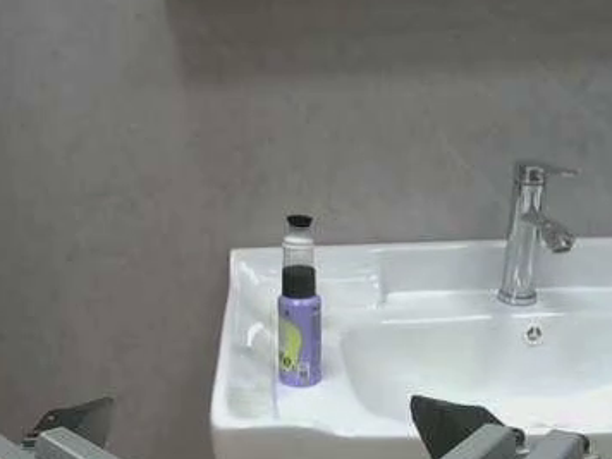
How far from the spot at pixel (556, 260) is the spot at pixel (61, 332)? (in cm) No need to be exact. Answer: Just about 73 cm.
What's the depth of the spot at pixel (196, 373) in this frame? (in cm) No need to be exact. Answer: Depth: 103 cm.
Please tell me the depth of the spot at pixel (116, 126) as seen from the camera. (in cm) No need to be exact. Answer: Close to 93 cm.
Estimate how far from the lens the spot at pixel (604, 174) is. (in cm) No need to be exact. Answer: About 100 cm from the camera.
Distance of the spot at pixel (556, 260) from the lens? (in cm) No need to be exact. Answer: Approximately 100 cm.
